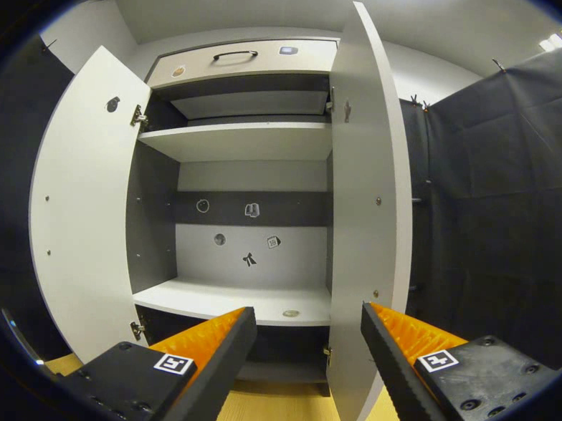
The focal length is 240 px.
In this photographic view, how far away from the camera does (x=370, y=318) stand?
117 millimetres

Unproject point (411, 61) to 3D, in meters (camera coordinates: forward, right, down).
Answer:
(1.187, 0.967, -1.301)

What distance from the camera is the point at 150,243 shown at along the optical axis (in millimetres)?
561

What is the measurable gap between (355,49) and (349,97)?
0.09 metres

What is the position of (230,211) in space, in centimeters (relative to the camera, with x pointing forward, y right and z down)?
(71.5, -16.1, 0.4)

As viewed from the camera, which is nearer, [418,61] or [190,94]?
[190,94]

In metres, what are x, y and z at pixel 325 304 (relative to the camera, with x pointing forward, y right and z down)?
(0.515, 0.105, 0.265)

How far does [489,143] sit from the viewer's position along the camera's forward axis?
63.6cm

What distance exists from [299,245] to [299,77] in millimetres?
535

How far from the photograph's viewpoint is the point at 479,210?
70.4cm

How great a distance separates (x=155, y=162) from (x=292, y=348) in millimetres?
743

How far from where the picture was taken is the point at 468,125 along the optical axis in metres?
0.75

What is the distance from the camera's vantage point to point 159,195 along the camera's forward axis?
0.61 meters

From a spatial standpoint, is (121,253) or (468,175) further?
(468,175)

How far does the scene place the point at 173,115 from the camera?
0.61m

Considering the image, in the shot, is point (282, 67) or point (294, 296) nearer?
point (282, 67)

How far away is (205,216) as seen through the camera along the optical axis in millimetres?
719

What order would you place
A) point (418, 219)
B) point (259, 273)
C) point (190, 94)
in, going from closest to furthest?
point (190, 94) → point (259, 273) → point (418, 219)

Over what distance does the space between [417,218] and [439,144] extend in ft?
1.57

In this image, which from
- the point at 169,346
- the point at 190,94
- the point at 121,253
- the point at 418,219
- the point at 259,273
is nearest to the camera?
the point at 169,346

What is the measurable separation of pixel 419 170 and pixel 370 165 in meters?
1.03

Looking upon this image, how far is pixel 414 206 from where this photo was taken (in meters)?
1.00

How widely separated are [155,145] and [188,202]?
25.5 cm
